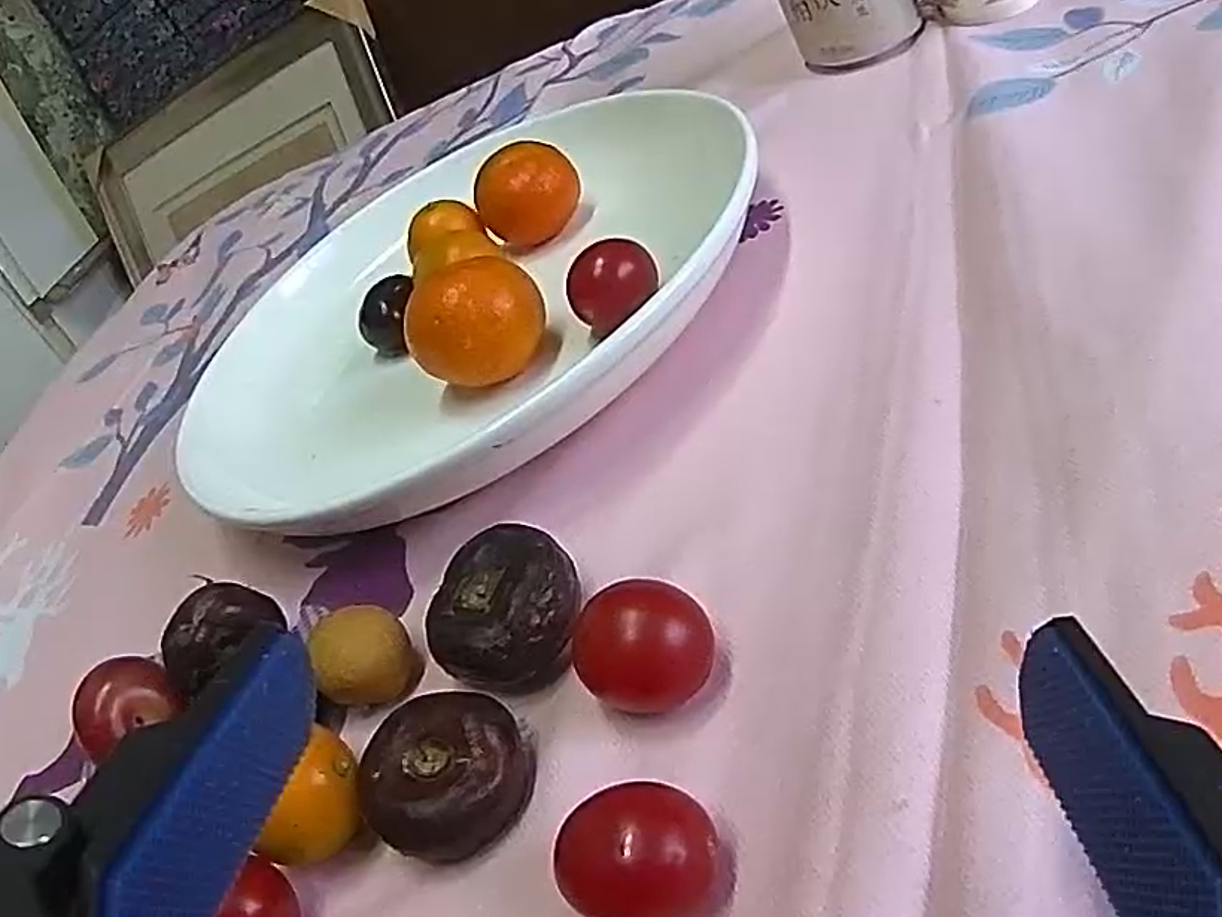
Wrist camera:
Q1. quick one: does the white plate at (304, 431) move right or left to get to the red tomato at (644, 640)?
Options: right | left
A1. right

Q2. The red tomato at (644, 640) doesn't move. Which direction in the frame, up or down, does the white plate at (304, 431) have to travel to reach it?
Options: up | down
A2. down

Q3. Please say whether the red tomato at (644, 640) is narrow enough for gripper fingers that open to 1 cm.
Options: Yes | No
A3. No

